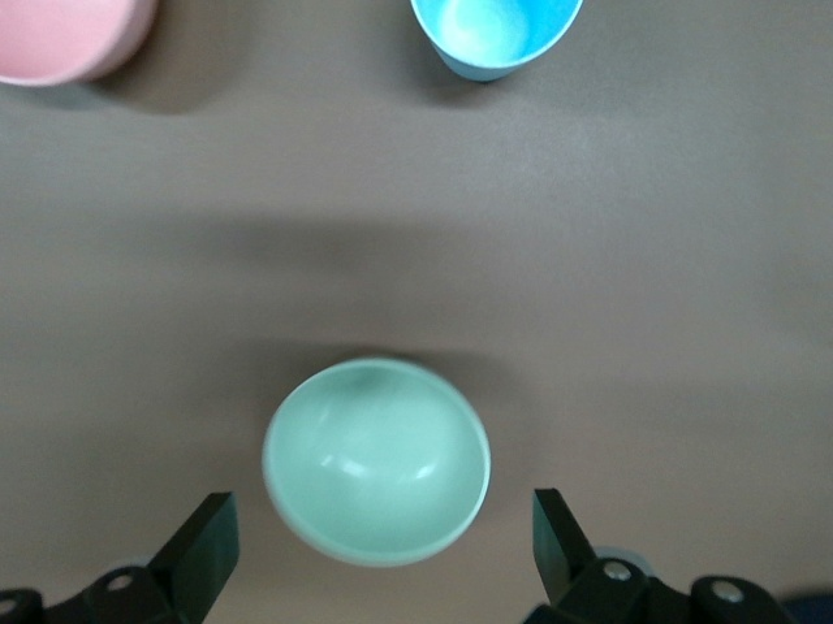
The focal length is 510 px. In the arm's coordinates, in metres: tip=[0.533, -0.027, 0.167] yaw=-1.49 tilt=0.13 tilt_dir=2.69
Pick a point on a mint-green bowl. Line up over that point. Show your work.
Mint-green bowl: pixel (378, 464)
Going straight down, the gripper lands at: (417, 347)
Gap right in the picture ≈ -0.028 m
Gap up in the picture ≈ -0.082 m
Picture right, in the arm's axes = (cos(yaw), sin(yaw)) = (cos(-1.49), sin(-1.49)) = (0.081, -0.997)
Picture up, in the arm's axes = (-sin(yaw), cos(yaw)) = (0.997, 0.081)
Move = gap right × picture right + gap up × picture up = -0.028 × (0.081, -0.997) + (-0.082) × (0.997, 0.081) = (-0.084, 0.021) m
Goal = tip + move = (0.533, -0.027) + (-0.084, 0.021) = (0.449, -0.006) m
Length of the move = √((-0.084)² + 0.021²) = 0.087 m
Lined up already (within 0.02 m)? 0.087 ≥ 0.02, so no
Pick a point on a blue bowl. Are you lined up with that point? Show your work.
Blue bowl: pixel (484, 39)
Going straight down, the gripper lands at: (417, 347)
Gap right in the picture ≈ 0.040 m
Gap up in the picture ≈ 0.180 m
Picture right, in the arm's axes = (cos(yaw), sin(yaw)) = (cos(-1.49), sin(-1.49)) = (0.081, -0.997)
Picture up, in the arm's axes = (-sin(yaw), cos(yaw)) = (0.997, 0.081)
Move = gap right × picture right + gap up × picture up = 0.040 × (0.081, -0.997) + 0.180 × (0.997, 0.081) = (0.183, -0.025) m
Goal = tip + move = (0.533, -0.027) + (0.183, -0.025) = (0.716, -0.052) m
Length of the move = √(0.183² + (-0.025)²) = 0.185 m
Lined up (within 0.02 m)? 0.185 ≥ 0.02, so no
